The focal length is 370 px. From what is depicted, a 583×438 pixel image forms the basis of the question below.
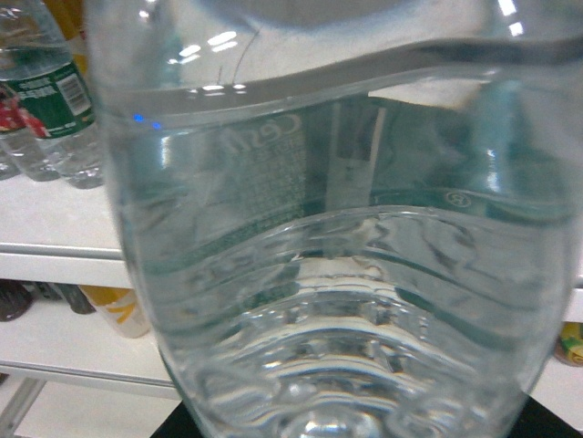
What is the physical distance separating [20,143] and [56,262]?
5.57 inches

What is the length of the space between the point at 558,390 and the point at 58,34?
2.305 ft

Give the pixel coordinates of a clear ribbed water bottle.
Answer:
(342, 247)

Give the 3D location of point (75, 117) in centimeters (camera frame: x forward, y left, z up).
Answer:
(33.0, 20.3, 10.1)

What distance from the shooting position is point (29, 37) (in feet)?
0.960

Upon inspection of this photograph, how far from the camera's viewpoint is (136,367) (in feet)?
1.847

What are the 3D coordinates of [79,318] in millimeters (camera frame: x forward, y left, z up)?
(641, 385, -159)

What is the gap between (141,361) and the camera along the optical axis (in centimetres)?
57.0

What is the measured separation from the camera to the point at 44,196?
1.307ft

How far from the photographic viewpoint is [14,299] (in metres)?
0.631

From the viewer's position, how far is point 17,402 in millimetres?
860

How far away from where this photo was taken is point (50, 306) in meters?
0.666

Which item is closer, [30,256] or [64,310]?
[30,256]

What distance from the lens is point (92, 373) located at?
1.859 ft

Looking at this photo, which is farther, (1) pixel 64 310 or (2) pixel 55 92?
(1) pixel 64 310

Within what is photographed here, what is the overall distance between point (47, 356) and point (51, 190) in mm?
342

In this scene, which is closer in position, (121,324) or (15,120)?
(15,120)

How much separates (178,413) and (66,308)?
70.1 centimetres
